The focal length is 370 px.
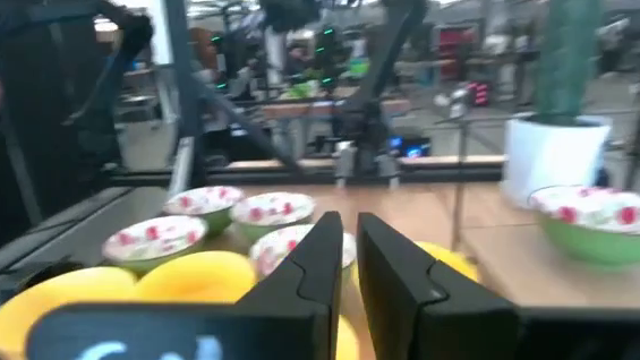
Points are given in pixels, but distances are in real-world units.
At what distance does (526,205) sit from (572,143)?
0.392 ft

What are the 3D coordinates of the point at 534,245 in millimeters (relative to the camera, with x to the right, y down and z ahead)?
(248, 75, 426)

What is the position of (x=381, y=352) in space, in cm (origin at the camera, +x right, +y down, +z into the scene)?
(1.4, 4.0, 8.5)

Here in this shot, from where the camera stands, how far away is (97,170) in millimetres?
821

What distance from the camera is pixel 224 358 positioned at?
34mm

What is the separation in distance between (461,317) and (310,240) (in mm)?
40

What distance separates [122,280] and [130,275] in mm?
13

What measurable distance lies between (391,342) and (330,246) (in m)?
0.02

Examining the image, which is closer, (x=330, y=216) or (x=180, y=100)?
(x=330, y=216)

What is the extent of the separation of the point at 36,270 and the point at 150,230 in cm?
13.6

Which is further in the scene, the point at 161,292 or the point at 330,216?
the point at 161,292

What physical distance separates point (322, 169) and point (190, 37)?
0.38 meters

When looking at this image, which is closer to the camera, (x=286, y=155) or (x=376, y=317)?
(x=376, y=317)

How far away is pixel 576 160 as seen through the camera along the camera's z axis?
1.797 ft

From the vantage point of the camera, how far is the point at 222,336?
3.3 centimetres

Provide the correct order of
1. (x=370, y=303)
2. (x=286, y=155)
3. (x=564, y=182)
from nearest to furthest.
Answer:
(x=370, y=303), (x=564, y=182), (x=286, y=155)

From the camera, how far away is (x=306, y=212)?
539 mm

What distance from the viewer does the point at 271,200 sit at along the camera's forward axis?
572 mm

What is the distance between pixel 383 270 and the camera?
0.08 metres

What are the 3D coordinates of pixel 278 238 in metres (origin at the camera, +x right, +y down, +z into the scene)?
(-0.052, 0.072, 0.452)

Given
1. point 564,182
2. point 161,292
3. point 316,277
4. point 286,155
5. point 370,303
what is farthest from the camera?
point 286,155

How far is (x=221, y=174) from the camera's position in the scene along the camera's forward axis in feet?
2.59

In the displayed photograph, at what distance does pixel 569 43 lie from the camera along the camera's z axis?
52.9 centimetres
